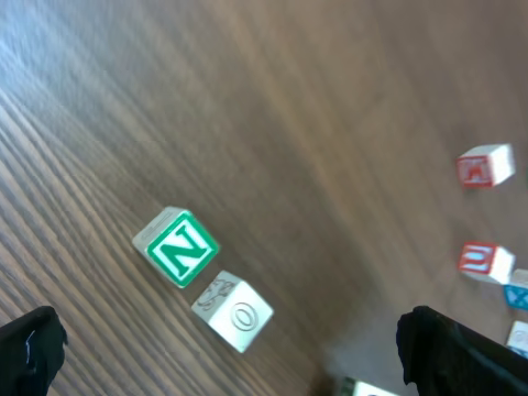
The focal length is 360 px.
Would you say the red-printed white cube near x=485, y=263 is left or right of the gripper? right
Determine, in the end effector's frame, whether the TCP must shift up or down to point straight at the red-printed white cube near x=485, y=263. down
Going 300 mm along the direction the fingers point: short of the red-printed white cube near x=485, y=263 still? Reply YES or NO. NO
